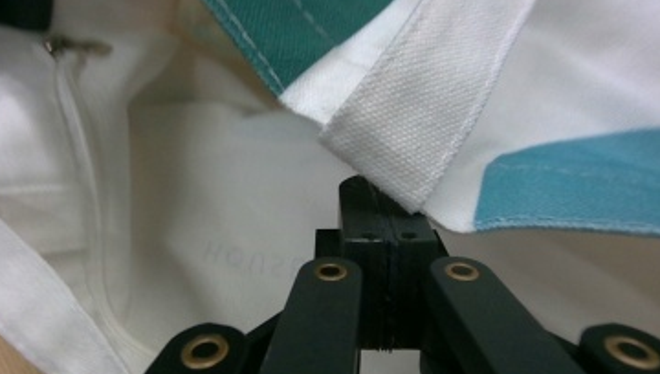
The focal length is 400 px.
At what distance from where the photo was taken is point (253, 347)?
0.06 m

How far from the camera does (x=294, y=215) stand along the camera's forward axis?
183 millimetres

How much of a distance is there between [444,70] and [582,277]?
129mm

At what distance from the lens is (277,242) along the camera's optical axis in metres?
0.18

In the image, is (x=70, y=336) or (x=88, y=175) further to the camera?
(x=88, y=175)

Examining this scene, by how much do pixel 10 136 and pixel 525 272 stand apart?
205 millimetres

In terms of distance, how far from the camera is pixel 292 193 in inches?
7.37

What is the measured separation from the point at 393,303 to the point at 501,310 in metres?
0.02

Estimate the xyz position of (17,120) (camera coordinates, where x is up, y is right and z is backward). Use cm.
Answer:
(2.4, -11.4, -14.6)

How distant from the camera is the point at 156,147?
0.21 meters

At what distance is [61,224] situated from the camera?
0.475 feet

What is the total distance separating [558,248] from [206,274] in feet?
0.51

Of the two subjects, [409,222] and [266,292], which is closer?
[409,222]

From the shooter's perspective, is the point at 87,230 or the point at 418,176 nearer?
the point at 418,176

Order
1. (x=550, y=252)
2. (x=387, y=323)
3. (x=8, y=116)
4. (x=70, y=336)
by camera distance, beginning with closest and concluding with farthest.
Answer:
1. (x=387, y=323)
2. (x=70, y=336)
3. (x=8, y=116)
4. (x=550, y=252)

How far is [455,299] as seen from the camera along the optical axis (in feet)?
0.20

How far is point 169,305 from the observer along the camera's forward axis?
0.550 ft

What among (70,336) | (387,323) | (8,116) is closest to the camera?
(387,323)

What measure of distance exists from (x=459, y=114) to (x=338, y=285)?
0.05m

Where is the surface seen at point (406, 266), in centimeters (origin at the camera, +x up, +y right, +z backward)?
(-1.5, 1.5, -7.7)

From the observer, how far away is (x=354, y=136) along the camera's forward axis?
0.286ft

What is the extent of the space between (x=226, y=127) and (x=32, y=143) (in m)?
0.08

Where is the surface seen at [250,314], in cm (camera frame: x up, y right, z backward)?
(-5.1, -3.2, -16.1)
